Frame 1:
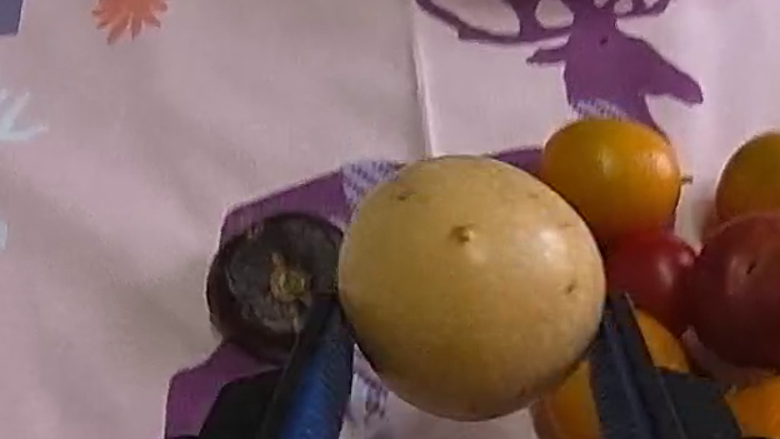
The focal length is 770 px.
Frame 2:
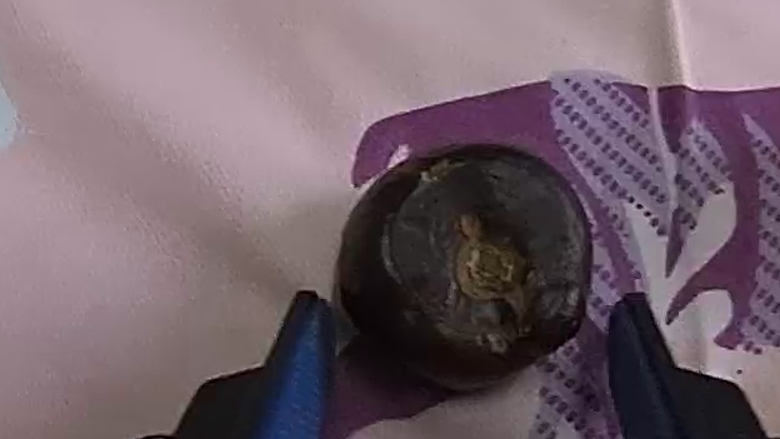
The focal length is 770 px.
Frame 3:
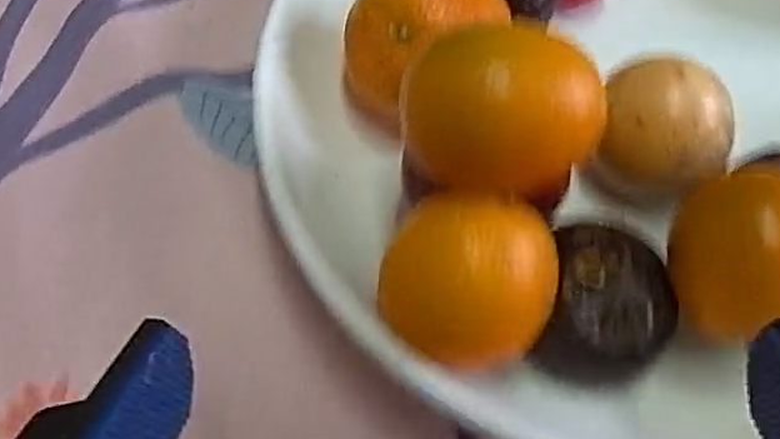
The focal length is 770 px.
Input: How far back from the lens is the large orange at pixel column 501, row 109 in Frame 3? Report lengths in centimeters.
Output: 14.7
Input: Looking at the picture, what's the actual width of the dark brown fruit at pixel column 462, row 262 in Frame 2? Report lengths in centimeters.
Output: 4.0
